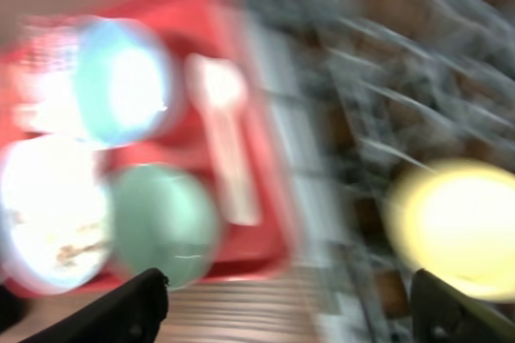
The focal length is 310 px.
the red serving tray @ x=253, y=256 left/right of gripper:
left
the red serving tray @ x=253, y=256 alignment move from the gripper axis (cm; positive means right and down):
-3.4, 13.1
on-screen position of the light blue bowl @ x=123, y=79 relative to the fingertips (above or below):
above
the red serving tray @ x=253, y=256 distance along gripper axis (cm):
16.8
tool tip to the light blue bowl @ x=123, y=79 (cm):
32.2
